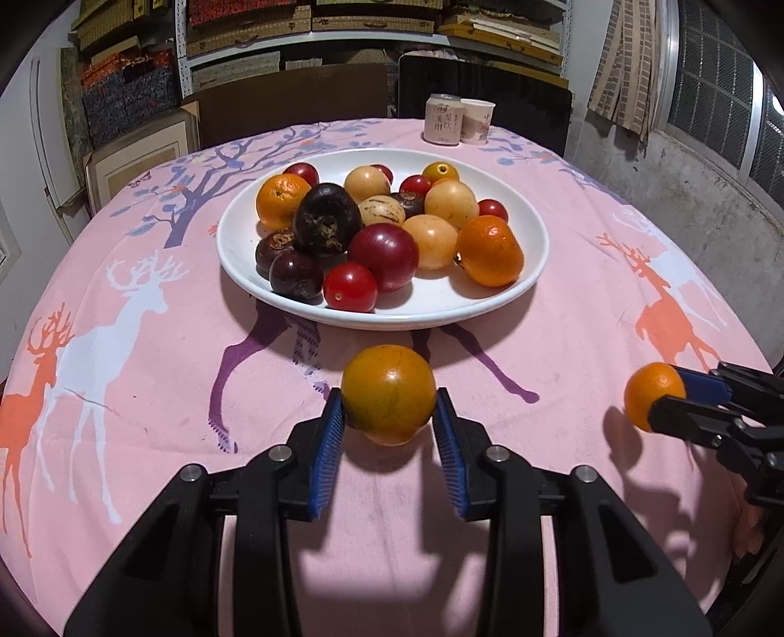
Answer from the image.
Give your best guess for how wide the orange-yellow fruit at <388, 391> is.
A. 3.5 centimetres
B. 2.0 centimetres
A
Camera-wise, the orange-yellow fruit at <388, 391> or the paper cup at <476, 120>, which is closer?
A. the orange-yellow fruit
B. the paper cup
A
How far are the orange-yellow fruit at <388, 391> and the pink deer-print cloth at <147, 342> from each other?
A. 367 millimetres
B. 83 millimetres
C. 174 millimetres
C
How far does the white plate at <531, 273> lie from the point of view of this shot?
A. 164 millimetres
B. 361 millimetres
A
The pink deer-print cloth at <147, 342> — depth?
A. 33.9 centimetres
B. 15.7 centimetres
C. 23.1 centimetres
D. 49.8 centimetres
B
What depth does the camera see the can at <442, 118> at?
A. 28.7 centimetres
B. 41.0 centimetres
B
